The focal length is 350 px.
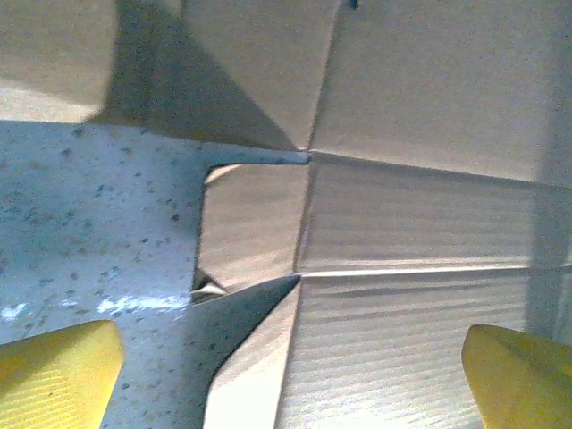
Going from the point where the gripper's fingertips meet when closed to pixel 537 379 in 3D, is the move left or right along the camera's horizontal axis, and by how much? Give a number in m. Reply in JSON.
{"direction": "right", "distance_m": 0.047}

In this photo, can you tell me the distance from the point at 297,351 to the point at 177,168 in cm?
9.7

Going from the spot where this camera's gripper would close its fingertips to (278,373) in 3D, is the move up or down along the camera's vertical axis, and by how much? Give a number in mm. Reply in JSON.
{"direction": "down", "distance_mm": 38}

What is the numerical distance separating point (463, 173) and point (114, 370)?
0.16 meters

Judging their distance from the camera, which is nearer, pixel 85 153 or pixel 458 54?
pixel 85 153

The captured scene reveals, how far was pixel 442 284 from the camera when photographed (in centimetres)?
18.1

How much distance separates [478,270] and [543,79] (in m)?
0.10

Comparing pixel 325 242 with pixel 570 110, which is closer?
pixel 325 242

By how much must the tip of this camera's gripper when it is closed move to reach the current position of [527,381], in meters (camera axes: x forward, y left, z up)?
(-0.024, -0.047, 0.001)

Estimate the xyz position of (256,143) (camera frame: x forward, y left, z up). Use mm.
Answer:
(120, 10, 24)

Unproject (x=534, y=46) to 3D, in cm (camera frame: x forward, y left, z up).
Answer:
(15.5, -11.2, 7.5)

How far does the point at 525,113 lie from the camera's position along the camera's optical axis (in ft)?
0.54

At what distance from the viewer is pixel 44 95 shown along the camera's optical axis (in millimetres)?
93

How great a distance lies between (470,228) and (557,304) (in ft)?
0.40

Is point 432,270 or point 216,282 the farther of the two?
point 432,270

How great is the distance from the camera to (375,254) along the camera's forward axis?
0.514ft

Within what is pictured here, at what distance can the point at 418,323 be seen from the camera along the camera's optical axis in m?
0.18

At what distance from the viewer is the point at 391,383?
0.19m

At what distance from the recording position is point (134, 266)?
117mm

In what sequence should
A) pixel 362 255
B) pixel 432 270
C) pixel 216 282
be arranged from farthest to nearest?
pixel 432 270 → pixel 362 255 → pixel 216 282

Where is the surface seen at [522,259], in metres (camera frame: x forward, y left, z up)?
(0.202, -0.139, -0.027)

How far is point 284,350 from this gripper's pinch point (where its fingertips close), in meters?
0.07

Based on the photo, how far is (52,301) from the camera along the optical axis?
0.362ft

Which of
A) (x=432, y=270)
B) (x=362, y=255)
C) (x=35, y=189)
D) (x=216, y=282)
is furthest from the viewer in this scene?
(x=432, y=270)

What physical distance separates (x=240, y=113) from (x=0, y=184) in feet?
0.23

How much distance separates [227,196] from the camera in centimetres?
12.2

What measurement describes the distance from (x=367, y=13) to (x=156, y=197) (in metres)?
0.10
